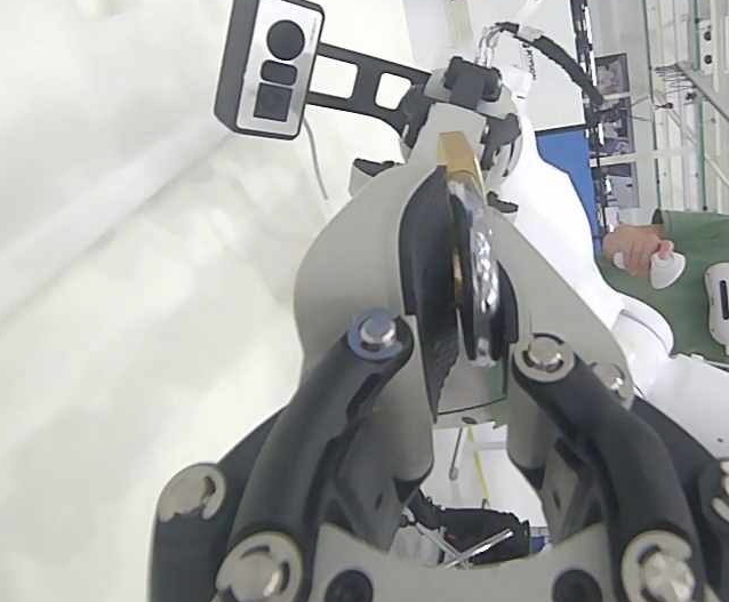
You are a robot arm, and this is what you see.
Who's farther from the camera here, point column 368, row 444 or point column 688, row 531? point column 368, row 444
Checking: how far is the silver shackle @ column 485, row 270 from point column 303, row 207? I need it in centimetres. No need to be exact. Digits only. 43
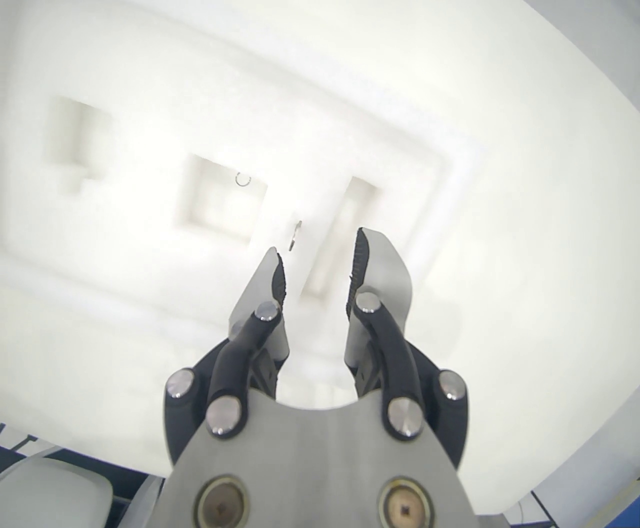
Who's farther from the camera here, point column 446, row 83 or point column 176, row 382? point column 446, row 83
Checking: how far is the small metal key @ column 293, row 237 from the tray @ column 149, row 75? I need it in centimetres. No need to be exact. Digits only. 13
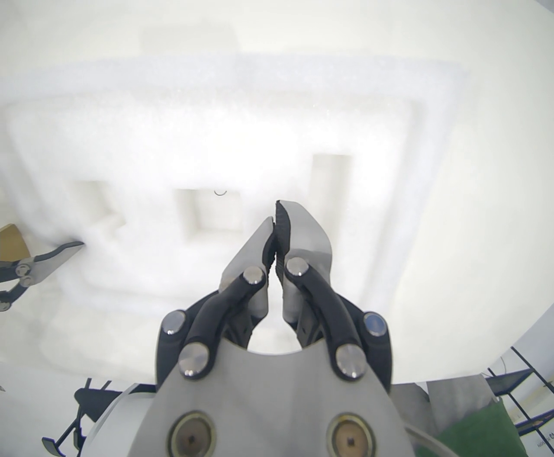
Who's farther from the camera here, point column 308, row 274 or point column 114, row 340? point column 114, row 340
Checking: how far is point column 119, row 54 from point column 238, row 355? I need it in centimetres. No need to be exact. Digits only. 20
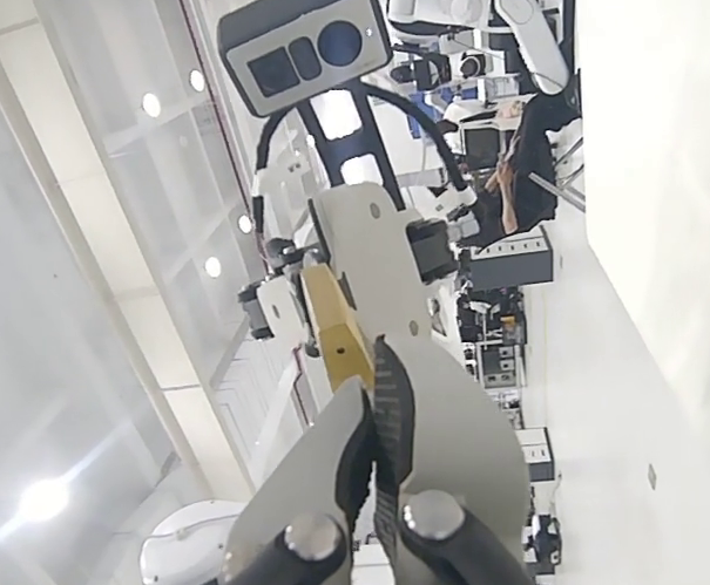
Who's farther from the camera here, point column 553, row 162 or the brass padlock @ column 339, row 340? point column 553, row 162
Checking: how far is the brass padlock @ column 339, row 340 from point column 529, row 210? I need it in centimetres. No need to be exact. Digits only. 276
